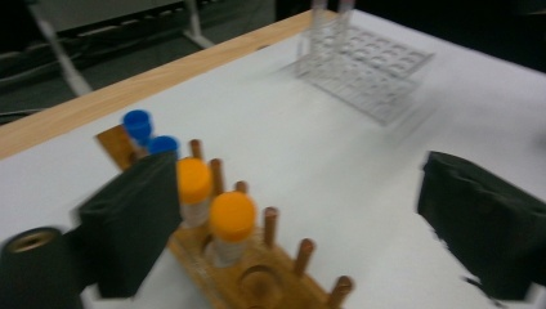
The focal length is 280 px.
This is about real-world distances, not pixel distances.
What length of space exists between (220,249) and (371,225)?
0.17 m

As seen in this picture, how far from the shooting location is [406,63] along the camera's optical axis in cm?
33.2

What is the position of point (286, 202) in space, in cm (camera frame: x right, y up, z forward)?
(1.3, -4.7, 27.5)

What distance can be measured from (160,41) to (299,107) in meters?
1.76

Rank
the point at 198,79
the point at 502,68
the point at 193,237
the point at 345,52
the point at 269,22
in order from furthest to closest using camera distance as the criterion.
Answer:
the point at 269,22 → the point at 502,68 → the point at 198,79 → the point at 345,52 → the point at 193,237

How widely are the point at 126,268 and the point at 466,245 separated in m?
0.08

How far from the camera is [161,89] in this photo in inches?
17.03

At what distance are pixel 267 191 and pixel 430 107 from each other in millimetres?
268

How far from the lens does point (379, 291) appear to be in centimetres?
22.0

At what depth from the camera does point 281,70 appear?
442mm

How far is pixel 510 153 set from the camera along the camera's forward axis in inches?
12.94

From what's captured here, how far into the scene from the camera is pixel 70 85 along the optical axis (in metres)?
1.44

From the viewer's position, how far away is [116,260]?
0.06 meters

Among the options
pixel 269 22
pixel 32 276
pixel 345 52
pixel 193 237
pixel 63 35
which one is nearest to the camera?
pixel 32 276

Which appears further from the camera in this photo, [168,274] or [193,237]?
[168,274]

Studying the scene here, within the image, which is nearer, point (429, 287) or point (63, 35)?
point (429, 287)

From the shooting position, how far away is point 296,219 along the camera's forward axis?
263 millimetres

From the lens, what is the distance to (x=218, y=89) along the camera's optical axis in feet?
1.31

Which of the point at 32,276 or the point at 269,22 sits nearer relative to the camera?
the point at 32,276

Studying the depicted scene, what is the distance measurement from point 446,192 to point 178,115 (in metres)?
0.34

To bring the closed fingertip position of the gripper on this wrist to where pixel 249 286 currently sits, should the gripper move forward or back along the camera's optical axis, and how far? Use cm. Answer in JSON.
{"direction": "forward", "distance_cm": 2.9}

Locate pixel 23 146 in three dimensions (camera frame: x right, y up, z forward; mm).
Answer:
(-307, 11, 342)

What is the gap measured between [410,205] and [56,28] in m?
1.72

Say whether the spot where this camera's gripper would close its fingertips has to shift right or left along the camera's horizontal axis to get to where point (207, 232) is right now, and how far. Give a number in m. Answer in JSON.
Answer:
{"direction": "left", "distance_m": 0.047}

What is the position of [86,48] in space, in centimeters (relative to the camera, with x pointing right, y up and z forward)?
(-111.8, 64.1, 166.5)

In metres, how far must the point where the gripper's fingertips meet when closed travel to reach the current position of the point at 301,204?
0.17

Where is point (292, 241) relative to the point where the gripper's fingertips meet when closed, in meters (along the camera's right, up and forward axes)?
(0.008, -0.069, 0.134)
